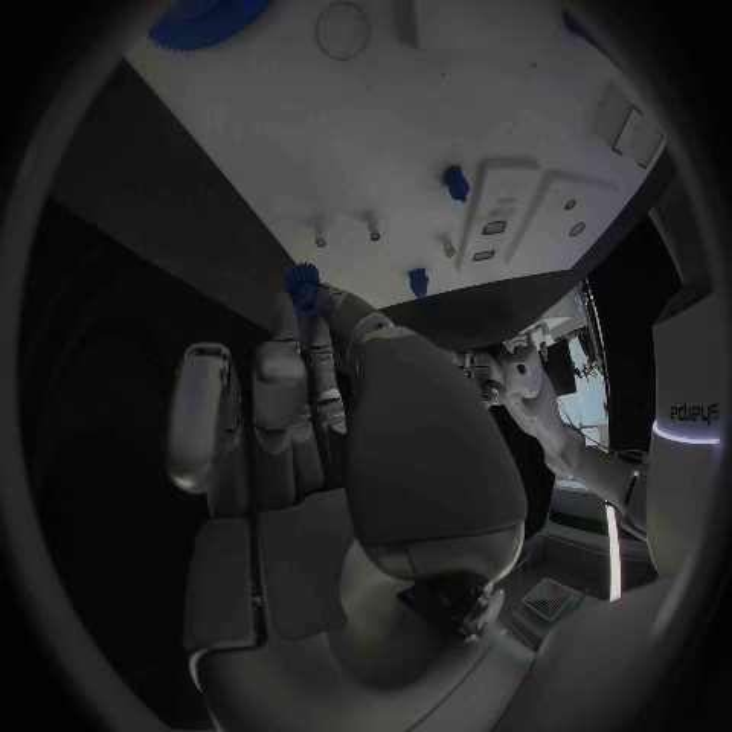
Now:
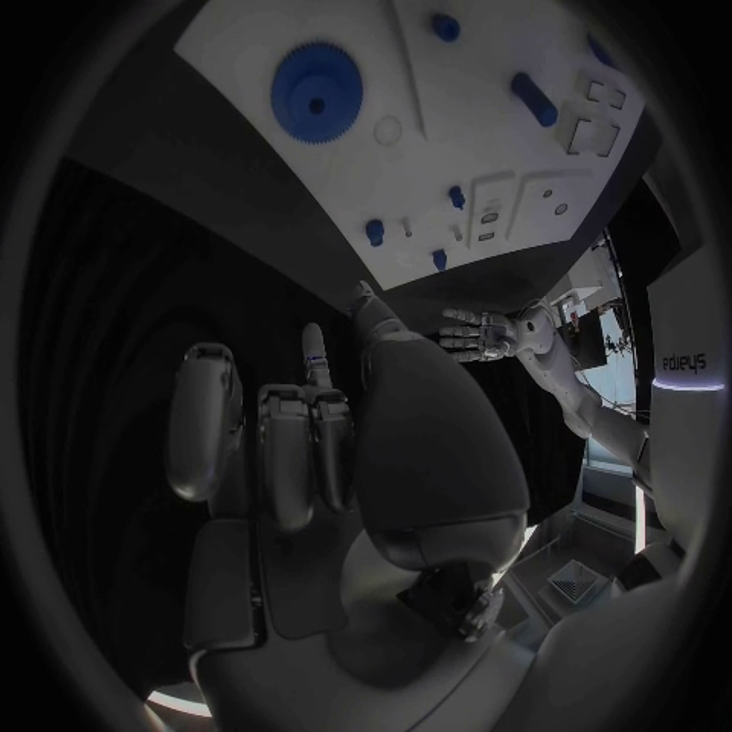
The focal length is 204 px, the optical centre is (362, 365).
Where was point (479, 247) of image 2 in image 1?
[471, 270]
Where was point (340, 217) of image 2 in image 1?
[262, 200]
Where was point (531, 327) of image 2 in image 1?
[522, 369]
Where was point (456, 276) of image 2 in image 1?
[433, 303]
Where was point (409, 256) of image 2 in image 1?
[375, 274]
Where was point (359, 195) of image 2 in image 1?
[290, 159]
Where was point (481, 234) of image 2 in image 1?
[478, 251]
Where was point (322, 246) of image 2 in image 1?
[242, 250]
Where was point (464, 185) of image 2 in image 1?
[468, 166]
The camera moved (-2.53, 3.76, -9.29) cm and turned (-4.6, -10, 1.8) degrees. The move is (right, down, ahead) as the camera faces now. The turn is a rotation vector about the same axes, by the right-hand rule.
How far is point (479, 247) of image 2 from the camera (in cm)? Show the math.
Match in image 1: (471, 270)
Lens distortion: too large to triangulate
Estimated depth ≈ 27.5 cm
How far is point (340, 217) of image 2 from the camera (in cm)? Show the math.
Match in image 1: (262, 200)
Lens distortion: too large to triangulate
Estimated depth ≈ 20.4 cm
